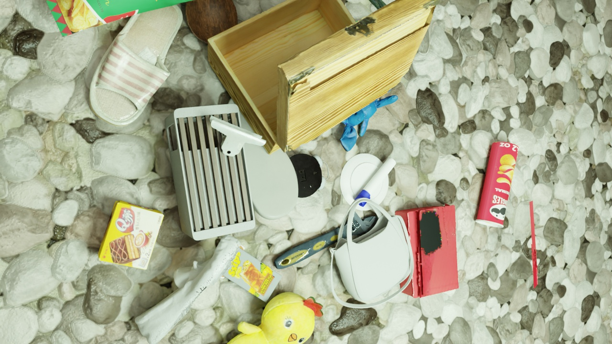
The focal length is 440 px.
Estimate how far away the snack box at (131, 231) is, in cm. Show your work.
Opposite edges: (139, 206), (121, 265)
Actual size across the line of sight ≈ 11.1 cm
Size in pixels = √((139 - 121)² + (265 - 206)²) = 62 px
Depth = focal length × actual size / size in pixels = 440 × 11.1 / 62 = 78.8 cm
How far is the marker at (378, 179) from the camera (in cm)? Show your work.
Opposite edges: (394, 159), (359, 205)
Actual size across the line of sight ≈ 13.4 cm
Size in pixels = √((394 - 359)² + (205 - 159)²) = 58 px
Depth = focal length × actual size / size in pixels = 440 × 13.4 / 58 = 101.7 cm
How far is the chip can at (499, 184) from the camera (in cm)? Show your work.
Opposite edges: (505, 142), (488, 226)
Actual size across the line of sight ≈ 22.9 cm
Size in pixels = √((505 - 488)² + (226 - 142)²) = 86 px
Depth = focal length × actual size / size in pixels = 440 × 22.9 / 86 = 117.2 cm
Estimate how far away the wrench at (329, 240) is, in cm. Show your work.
Opposite edges: (275, 265), (376, 217)
Actual size across the line of sight ≈ 25.2 cm
Size in pixels = √((376 - 275)² + (265 - 217)²) = 112 px
Depth = focal length × actual size / size in pixels = 440 × 25.2 / 112 = 99.0 cm
